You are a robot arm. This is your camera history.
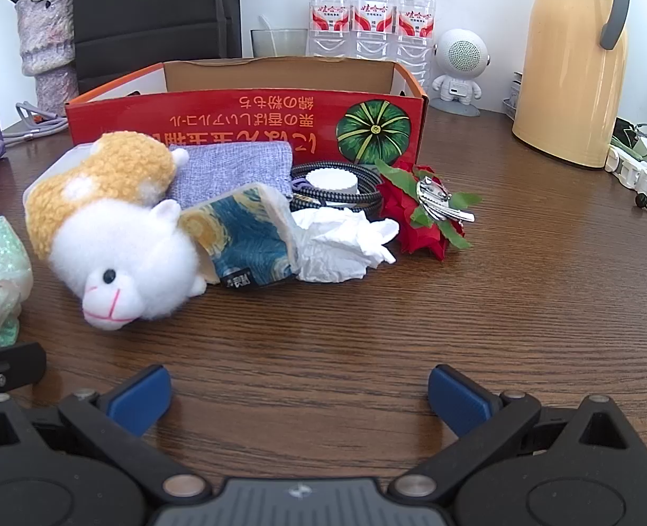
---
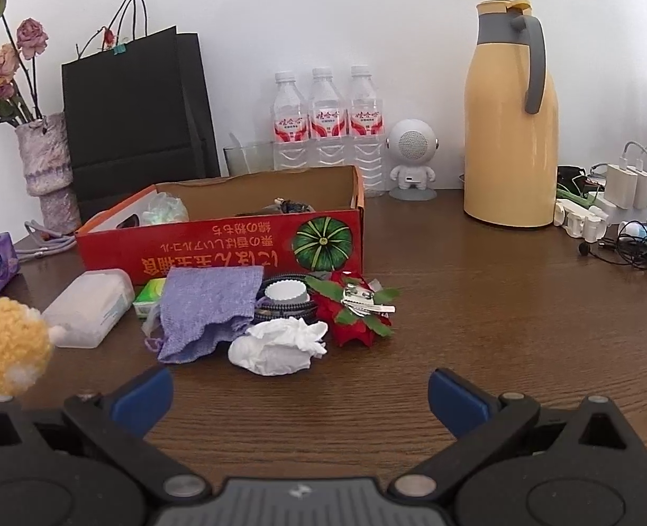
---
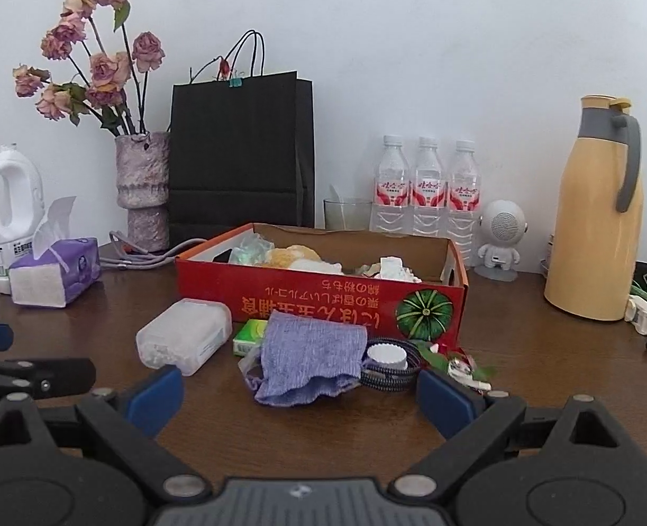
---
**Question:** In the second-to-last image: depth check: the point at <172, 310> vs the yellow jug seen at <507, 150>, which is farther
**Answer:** the yellow jug seen at <507, 150>

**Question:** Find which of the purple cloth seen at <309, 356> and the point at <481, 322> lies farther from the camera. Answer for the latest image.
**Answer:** the point at <481, 322>

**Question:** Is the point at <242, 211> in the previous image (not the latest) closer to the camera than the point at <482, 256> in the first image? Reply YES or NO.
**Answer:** NO

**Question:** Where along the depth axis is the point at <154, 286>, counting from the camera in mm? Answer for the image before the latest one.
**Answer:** about 361 millimetres

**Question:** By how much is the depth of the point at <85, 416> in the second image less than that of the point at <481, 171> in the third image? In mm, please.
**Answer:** 583 millimetres

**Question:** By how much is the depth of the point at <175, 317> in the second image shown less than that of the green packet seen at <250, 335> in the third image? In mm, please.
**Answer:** 74 millimetres

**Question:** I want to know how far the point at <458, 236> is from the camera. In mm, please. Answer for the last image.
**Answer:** about 641 millimetres

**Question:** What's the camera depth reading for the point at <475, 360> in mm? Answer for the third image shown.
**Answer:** about 369 millimetres

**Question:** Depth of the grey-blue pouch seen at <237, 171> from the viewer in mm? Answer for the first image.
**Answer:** about 244 millimetres

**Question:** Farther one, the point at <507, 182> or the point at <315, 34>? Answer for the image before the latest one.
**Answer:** the point at <315, 34>

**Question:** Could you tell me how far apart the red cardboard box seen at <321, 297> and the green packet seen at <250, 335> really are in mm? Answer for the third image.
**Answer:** about 83 millimetres

